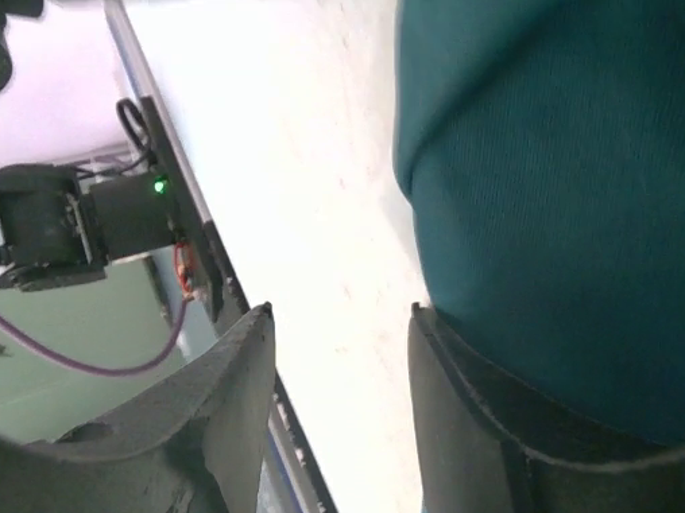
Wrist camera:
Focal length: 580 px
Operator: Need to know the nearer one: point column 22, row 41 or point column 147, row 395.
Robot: Point column 147, row 395.
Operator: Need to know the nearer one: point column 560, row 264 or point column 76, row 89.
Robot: Point column 560, row 264.
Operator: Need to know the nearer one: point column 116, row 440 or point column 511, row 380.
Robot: Point column 116, row 440.
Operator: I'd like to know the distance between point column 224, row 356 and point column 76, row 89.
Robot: Approx. 28.0 in.
